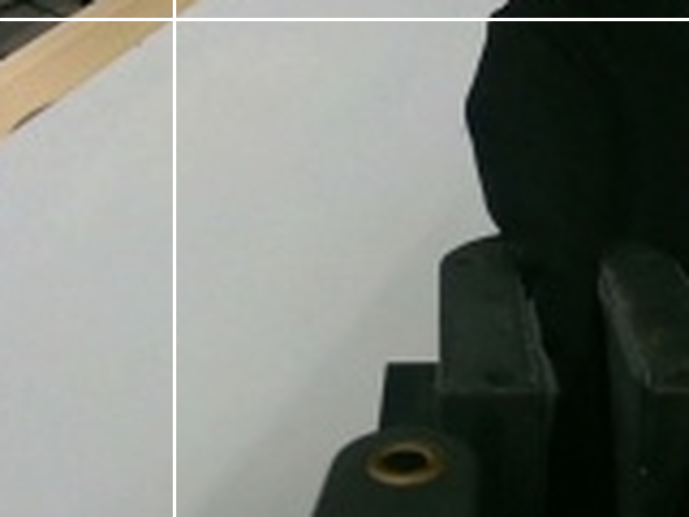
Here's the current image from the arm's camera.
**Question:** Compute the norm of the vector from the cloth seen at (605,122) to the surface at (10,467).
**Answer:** 23.0 centimetres

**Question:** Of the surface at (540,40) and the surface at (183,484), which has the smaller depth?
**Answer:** the surface at (540,40)

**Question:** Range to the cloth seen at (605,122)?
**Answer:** 13.2 centimetres

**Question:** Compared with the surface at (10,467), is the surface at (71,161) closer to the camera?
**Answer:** nope

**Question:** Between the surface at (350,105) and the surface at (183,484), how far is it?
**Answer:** 19.5 centimetres

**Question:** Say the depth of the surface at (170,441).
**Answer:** 29.3 centimetres

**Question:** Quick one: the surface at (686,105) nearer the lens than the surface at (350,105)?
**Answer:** yep

